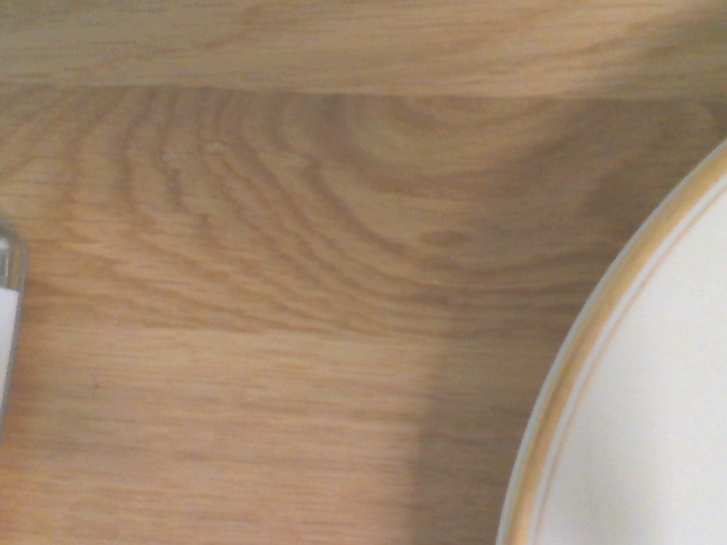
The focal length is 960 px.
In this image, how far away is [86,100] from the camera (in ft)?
0.66

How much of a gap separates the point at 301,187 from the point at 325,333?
0.03 meters

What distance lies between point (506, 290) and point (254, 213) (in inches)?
2.15

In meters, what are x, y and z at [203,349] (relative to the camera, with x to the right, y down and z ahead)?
(-0.033, 0.016, 0.198)

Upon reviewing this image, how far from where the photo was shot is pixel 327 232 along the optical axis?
0.20 meters

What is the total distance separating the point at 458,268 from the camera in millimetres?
199

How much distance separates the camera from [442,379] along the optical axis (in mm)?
197

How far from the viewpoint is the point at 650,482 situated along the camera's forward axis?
0.17 meters

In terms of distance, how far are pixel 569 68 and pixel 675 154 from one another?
28 millimetres

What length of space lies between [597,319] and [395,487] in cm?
5.5

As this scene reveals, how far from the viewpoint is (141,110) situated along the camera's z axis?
20.2 cm

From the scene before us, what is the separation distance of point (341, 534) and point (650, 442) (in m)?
0.06

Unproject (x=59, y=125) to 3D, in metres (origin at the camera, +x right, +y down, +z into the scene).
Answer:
(-0.064, -0.031, 0.202)

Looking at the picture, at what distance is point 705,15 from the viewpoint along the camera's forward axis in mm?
203

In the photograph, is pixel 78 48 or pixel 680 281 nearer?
pixel 680 281

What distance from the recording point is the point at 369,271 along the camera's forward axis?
19.9cm

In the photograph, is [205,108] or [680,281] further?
[205,108]

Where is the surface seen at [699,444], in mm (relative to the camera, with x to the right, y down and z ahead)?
(61, 31, 176)

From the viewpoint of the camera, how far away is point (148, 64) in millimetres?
202

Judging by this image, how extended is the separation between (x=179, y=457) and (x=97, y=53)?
86 millimetres

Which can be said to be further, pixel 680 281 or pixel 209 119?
pixel 209 119
